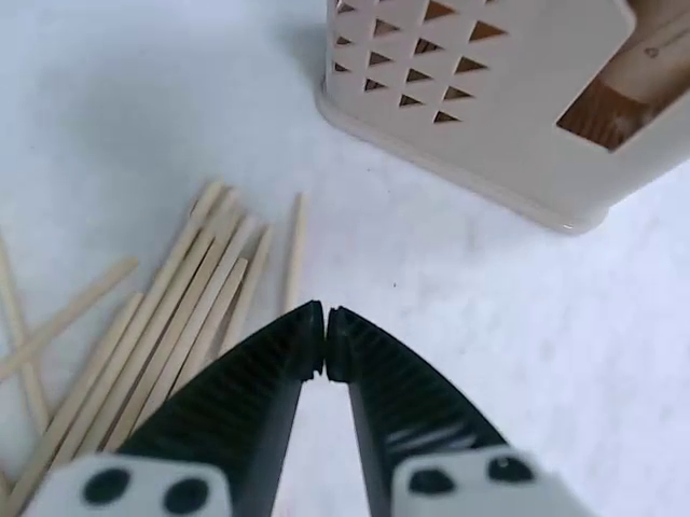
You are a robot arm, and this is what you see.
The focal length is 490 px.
Say the depth of the spot at [395, 232]. Measure in metres. Roughly is fine. -> 0.22 m
The spot at [218, 185] and the basket at [485, 97]: which of them is farther from the lens? -> the spot at [218, 185]
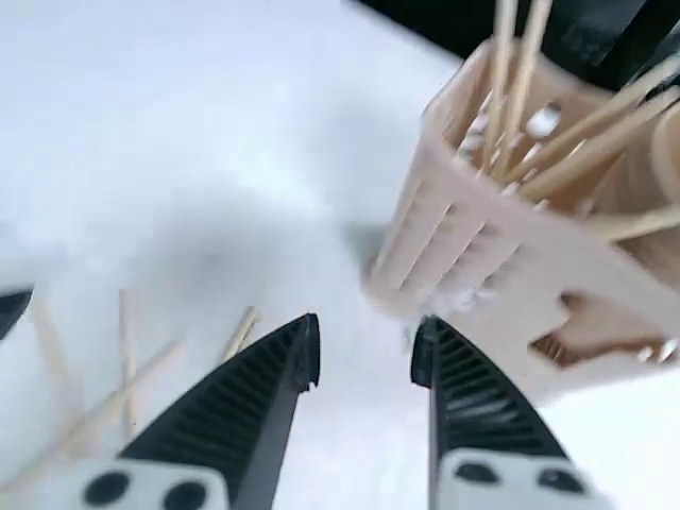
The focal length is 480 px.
Say the depth of the basket at [478, 255]. Measure in metres. Roughly is fine. -> 0.22 m
The spot at [125, 51] and the spot at [488, 493]: which of them is farther from the lens? -> the spot at [125, 51]
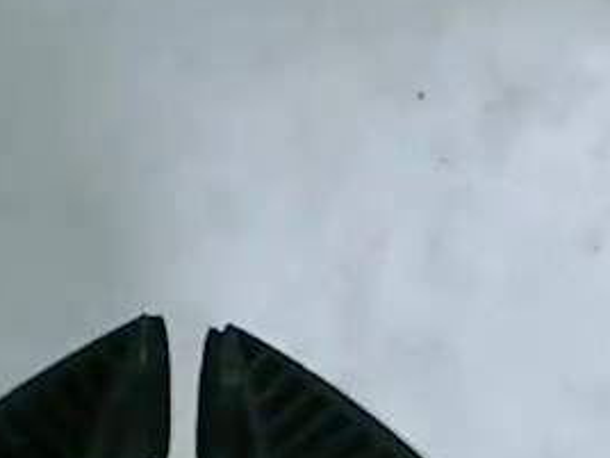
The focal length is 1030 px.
Say the depth of the spot at [458, 256]. Measure in metres. Roughly is fine. -> 0.18 m
The spot at [358, 224] and the spot at [103, 386]: which of them is farther from the lens? -> the spot at [358, 224]
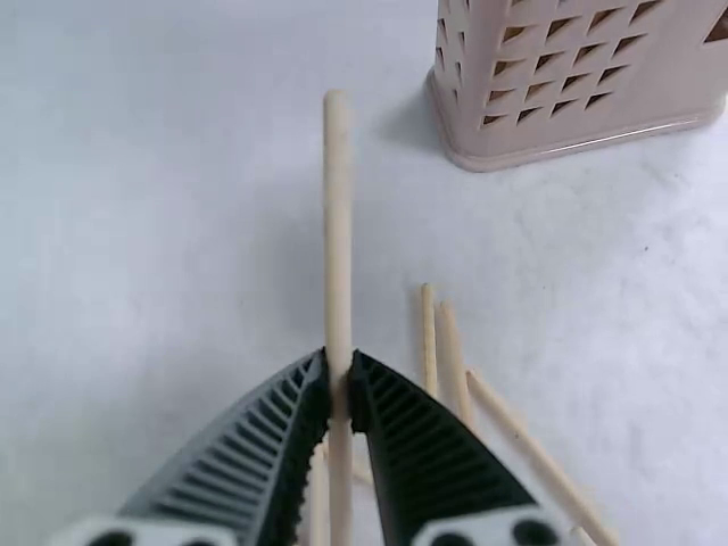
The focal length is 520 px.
Say the depth of the basket at [569, 80]. Measure in metres. Roughly is fine. -> 0.19 m
The spot at [455, 80] and the spot at [201, 83]: which of them is farther from the lens? -> the spot at [201, 83]
